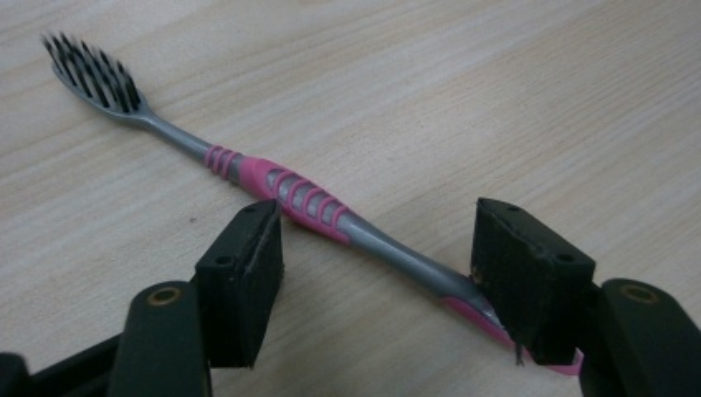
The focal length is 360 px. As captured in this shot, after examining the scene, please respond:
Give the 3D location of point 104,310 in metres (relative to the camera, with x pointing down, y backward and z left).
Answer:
(0.032, -0.102, 0.070)

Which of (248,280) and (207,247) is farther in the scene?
(207,247)

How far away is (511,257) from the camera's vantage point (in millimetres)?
77

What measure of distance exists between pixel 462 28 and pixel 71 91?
0.459 ft

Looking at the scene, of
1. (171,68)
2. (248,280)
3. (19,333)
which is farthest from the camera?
(171,68)

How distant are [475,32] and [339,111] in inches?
2.53

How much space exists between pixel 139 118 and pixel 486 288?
114mm

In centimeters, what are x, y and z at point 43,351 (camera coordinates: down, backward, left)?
(4.2, -9.8, 8.5)

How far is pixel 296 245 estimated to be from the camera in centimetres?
11.2

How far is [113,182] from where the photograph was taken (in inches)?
4.37

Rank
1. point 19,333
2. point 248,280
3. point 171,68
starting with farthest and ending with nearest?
point 171,68 > point 19,333 > point 248,280

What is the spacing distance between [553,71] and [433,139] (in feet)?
0.191

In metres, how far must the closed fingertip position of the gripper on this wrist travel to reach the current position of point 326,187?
0.021

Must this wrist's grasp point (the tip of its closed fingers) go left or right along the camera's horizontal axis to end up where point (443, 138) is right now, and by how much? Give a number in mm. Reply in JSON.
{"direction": "right", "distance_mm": 23}

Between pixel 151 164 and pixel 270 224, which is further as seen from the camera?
pixel 151 164

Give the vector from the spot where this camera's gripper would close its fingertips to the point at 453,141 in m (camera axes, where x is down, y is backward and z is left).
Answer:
(-0.028, -0.013, -0.027)

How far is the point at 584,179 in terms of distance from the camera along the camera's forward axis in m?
0.128

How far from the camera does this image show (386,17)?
0.448ft

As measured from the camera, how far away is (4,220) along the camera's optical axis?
105 mm

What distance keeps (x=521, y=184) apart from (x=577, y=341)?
2.67 inches

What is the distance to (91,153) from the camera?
0.370 feet

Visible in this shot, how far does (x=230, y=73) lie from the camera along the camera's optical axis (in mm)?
124

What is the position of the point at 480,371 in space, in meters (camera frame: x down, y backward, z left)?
(0.052, -0.108, -0.039)

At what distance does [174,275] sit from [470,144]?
0.346 feet

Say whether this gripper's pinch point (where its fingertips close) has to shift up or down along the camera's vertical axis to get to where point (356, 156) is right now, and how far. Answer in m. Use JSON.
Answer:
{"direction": "up", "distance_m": 0.022}

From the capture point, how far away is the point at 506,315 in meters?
0.080

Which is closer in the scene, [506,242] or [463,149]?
[506,242]
